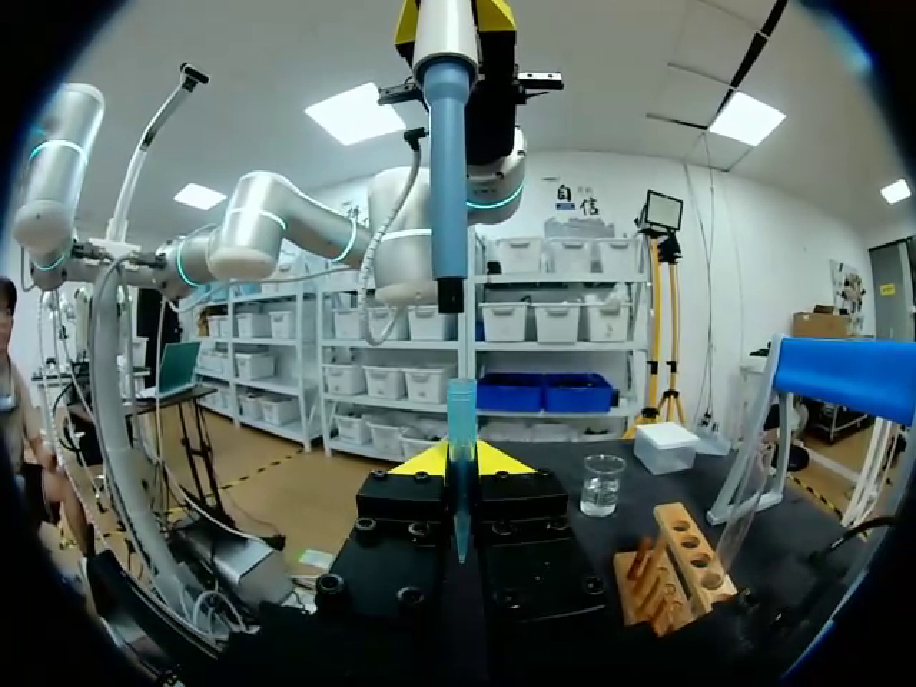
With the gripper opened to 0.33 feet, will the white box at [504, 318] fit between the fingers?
nope
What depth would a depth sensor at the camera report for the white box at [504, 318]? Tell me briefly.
Looks like 5.9 feet.
